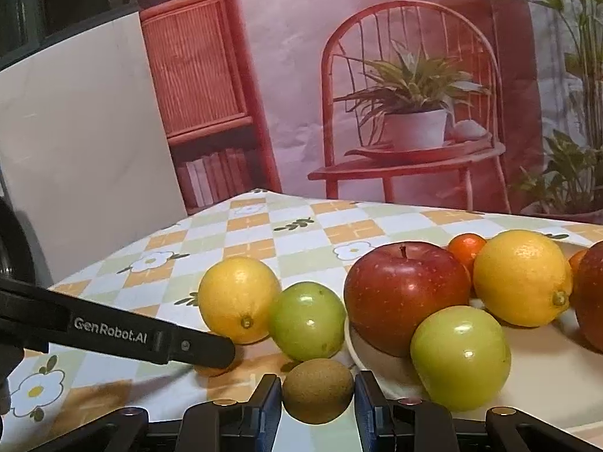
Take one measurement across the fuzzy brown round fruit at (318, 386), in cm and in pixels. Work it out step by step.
Real size ≈ 2.1 cm
Endpoints: (318, 359), (318, 424)
Size in pixels = 424 - 359 = 65 px
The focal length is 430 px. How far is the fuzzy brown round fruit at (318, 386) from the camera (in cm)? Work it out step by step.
Distance from the camera = focal length * real size / size in pixels = 430 * 2.1 / 65 = 13.9 cm
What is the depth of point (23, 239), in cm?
106.5
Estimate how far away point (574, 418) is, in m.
0.17
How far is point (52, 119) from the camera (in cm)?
103.9
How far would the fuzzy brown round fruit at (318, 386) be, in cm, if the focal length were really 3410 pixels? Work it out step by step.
Distance from the camera = focal length * real size / size in pixels = 3410 * 2.1 / 65 = 110.2 cm
